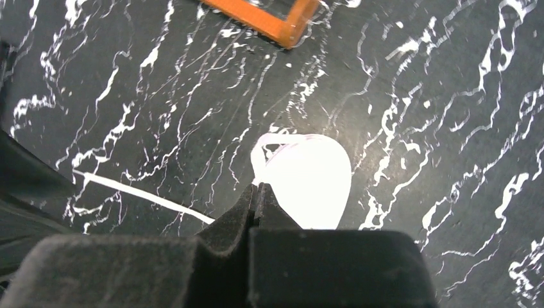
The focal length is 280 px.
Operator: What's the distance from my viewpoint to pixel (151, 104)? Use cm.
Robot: 33.9 centimetres.
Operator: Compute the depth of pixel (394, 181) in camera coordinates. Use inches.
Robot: 11.9 inches.
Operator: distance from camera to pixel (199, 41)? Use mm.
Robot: 328 millimetres.
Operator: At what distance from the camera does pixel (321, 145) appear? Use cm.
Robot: 31.0 centimetres.
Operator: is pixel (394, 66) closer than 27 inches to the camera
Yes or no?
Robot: Yes.
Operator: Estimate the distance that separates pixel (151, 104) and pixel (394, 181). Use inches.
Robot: 11.7 inches.
